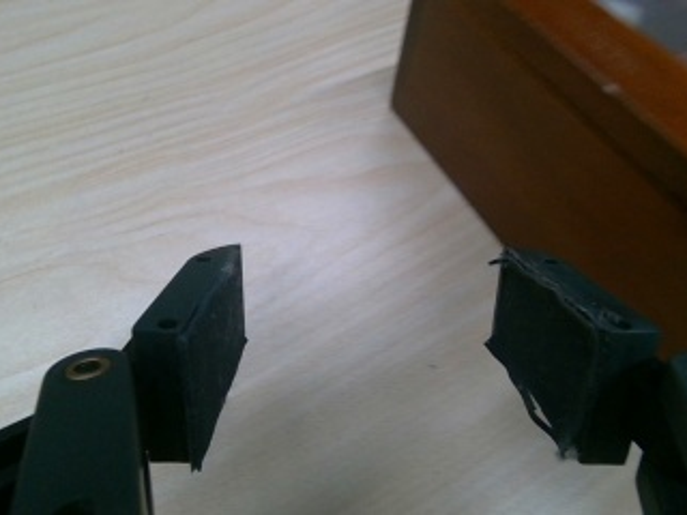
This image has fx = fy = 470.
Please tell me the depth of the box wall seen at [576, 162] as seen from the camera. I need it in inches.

4.4 in.

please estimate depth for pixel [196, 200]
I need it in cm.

14.8 cm.

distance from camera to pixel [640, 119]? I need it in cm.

9.4 cm.

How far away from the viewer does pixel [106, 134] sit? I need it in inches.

6.3 in.

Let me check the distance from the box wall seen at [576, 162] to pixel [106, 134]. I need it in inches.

5.8 in.

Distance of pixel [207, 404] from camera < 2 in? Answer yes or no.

No.

